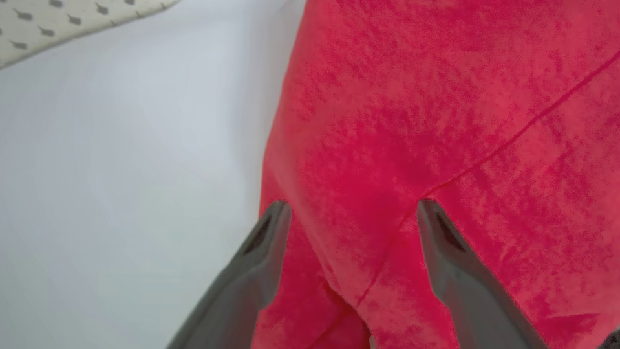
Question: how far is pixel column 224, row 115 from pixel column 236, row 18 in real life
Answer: 0.054 m

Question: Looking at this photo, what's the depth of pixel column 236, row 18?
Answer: 0.181 m

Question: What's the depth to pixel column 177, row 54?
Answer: 0.177 m

